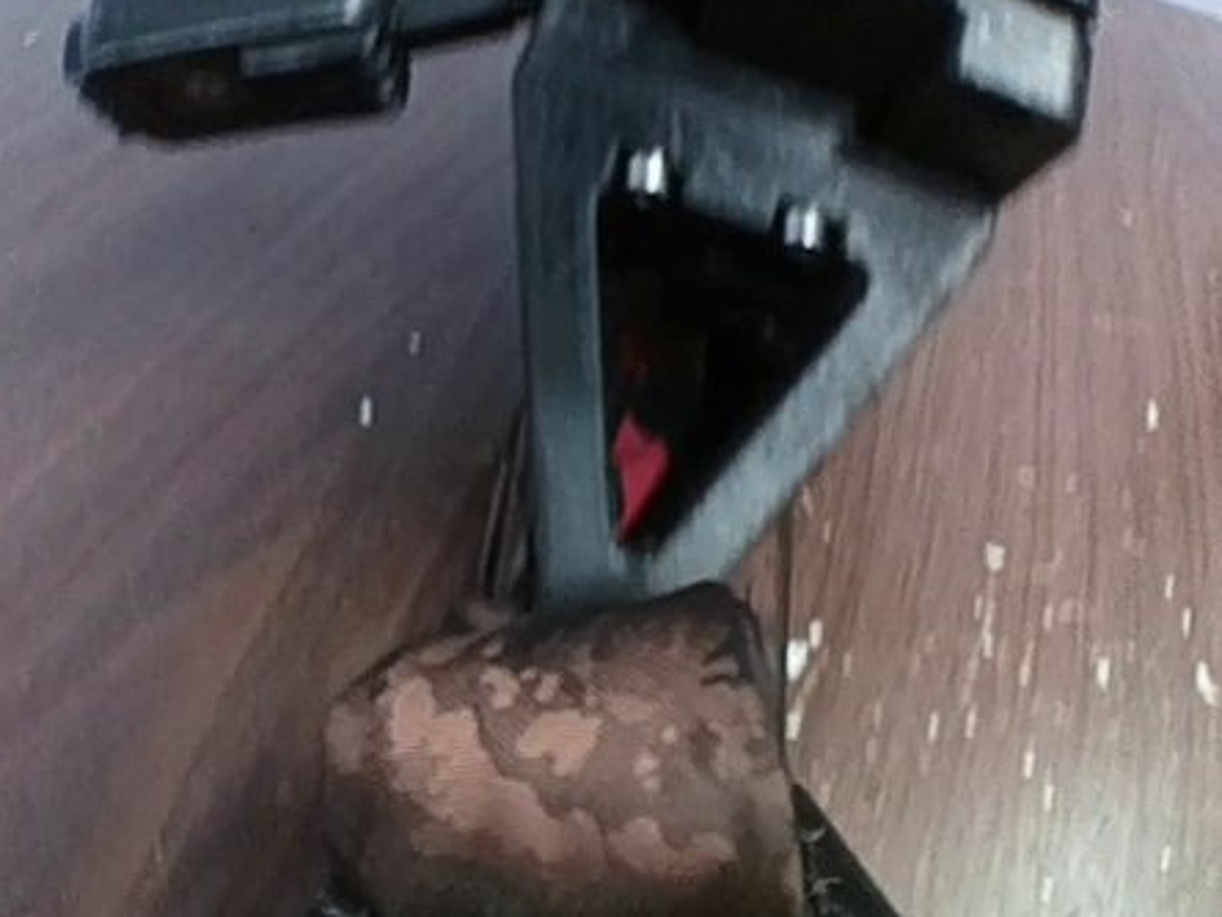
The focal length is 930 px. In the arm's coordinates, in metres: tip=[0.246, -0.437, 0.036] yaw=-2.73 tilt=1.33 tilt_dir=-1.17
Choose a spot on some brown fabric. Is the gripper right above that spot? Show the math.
Brown fabric: at (560, 791)
Spot straight below the gripper: (597, 830)
Gap right in the image ≈ -0.004 m
Gap up in the image ≈ -0.008 m (measured in the arm's xy plane; from this camera angle, the point appears above the landing spot)
Image right, in the arm's axes = (cos(yaw), sin(yaw)) = (cos(-2.73), sin(-2.73)) = (-0.916, -0.400)
Image up, in the arm's axes = (-sin(yaw), cos(yaw)) = (0.400, -0.916)
Move = gap right × image right + gap up × image up = -0.004 × (-0.916, -0.400) + (-0.008) × (0.400, -0.916) = (0.000, 0.009) m
Goal = tip + move = (0.246, -0.437) + (0.000, 0.009) = (0.246, -0.428) m
Length of the move = √(0.000² + 0.009²) = 0.009 m
Lined up (within 0.02 m)? 0.009 < 0.02, so yes
